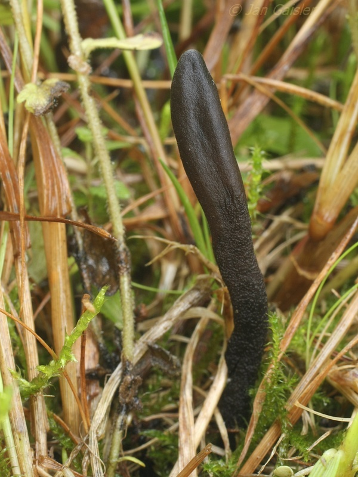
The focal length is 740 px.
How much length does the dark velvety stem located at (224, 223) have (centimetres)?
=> 4.9 centimetres, roughly.
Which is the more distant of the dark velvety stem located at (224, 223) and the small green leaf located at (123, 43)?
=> Probably the small green leaf.
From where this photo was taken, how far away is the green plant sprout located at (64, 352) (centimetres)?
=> The camera is 9.7 centimetres from the green plant sprout located at (64, 352).
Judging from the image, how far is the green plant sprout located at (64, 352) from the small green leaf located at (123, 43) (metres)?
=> About 0.054 metres, straight-line.
